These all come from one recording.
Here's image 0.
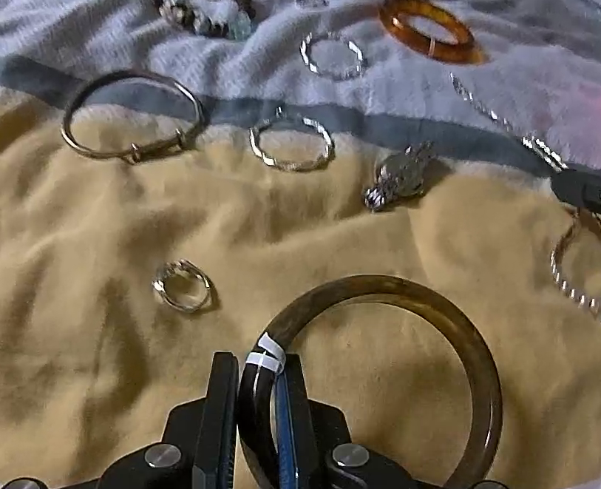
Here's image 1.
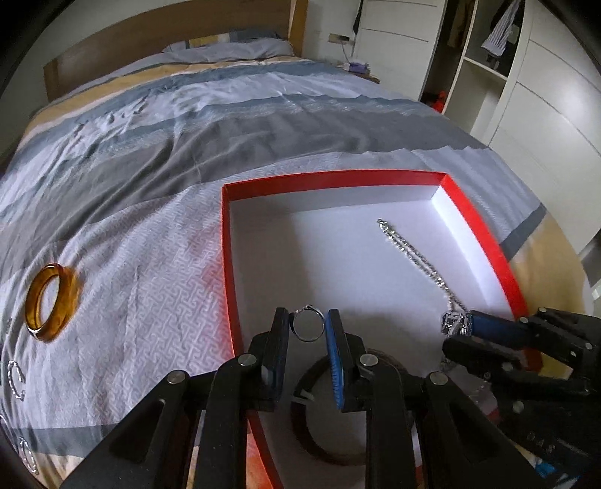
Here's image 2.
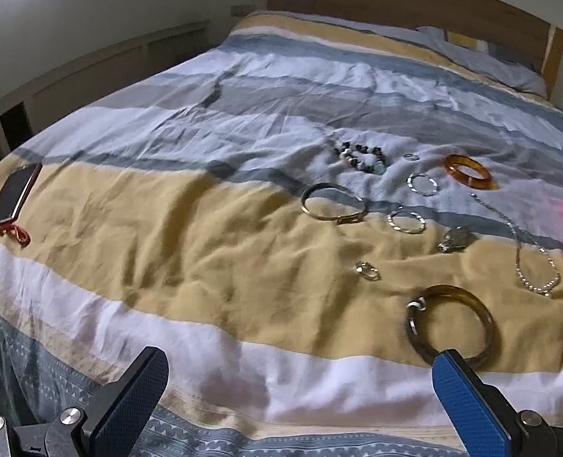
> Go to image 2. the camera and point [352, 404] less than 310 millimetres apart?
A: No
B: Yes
B
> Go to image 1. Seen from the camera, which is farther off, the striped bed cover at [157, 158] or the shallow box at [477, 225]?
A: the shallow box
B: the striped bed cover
B
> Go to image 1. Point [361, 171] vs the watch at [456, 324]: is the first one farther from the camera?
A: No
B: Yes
B
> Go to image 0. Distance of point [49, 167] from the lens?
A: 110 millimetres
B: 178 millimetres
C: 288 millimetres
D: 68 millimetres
B
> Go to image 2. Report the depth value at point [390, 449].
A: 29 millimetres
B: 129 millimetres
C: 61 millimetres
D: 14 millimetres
B
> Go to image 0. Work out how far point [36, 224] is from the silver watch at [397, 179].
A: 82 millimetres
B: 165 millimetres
B
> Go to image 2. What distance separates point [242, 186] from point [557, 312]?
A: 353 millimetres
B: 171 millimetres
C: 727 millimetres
A
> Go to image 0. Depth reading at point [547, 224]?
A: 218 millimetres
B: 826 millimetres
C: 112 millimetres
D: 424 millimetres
A
